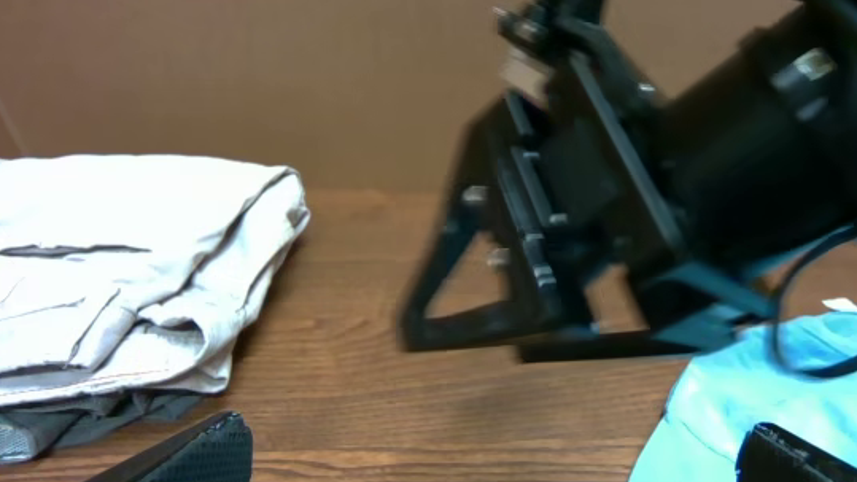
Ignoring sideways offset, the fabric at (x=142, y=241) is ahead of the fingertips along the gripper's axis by 25 cm.
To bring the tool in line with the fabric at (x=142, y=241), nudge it left.
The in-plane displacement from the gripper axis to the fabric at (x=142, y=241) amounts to 24 cm left and 7 cm down.
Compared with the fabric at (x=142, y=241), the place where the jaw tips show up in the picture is lower.
